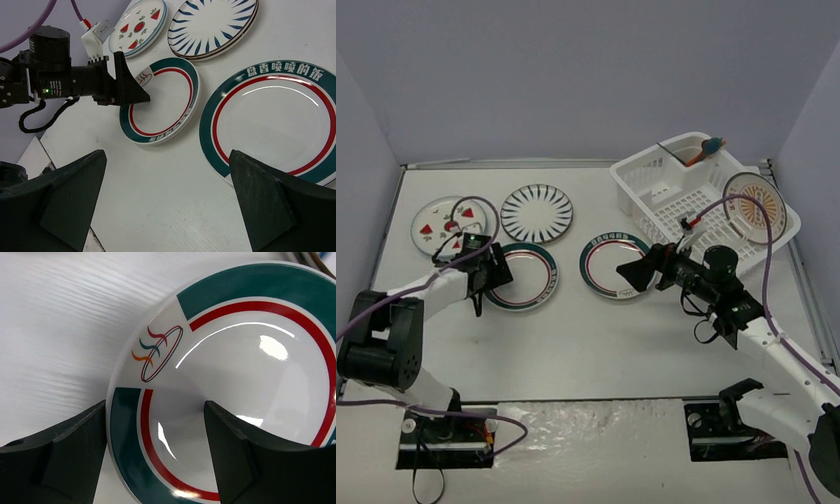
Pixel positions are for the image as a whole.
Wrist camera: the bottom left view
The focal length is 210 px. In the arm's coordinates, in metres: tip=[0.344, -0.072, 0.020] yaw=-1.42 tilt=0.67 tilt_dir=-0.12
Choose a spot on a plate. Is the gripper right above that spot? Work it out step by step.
Plate: pixel (236, 357)
Going straight down, the gripper lands at: (158, 404)
Error right in the picture ≈ 0.053 m
Error up in the picture ≈ 0.034 m
Picture right, in the arm's axes = (cos(yaw), sin(yaw)) = (cos(-1.42), sin(-1.42)) = (0.150, -0.989)
Picture up, in the arm's axes = (-sin(yaw), cos(yaw)) = (0.989, 0.150)
Move = error right × picture right + error up × picture up = 0.053 × (0.150, -0.989) + 0.034 × (0.989, 0.150) = (0.042, -0.047) m
Target = tip + move = (0.344, -0.072) + (0.042, -0.047) = (0.386, -0.119) m
Length of the move = √(0.042² + (-0.047)²) = 0.063 m
Lined up (within 0.02 m)? 0.063 ≥ 0.02, so no
